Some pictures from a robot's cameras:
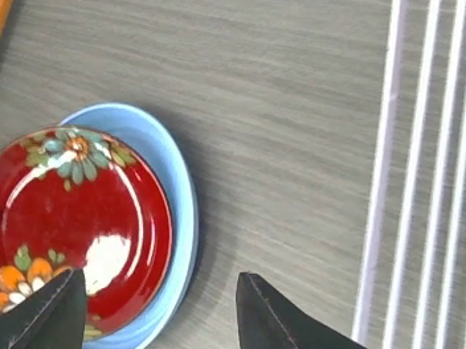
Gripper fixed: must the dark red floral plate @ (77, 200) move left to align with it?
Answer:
No.
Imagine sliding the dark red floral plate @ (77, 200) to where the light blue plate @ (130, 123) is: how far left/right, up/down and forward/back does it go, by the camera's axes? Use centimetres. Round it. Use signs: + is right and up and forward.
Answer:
4, 6, 1
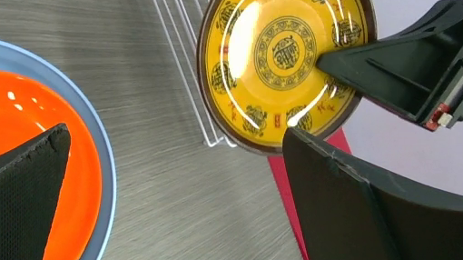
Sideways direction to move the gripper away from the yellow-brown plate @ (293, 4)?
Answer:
left
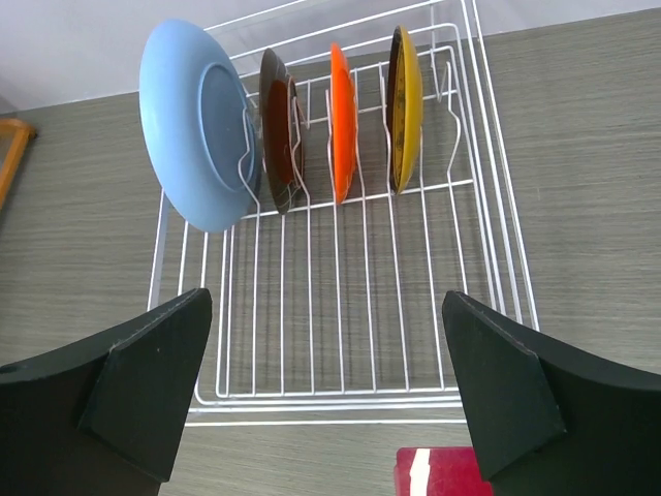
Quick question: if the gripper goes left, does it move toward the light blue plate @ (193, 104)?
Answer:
Yes.
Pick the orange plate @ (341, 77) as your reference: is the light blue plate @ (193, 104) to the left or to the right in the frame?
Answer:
left
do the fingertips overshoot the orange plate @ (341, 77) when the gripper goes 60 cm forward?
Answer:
Yes.
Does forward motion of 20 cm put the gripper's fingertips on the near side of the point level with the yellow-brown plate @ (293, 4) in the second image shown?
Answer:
No.
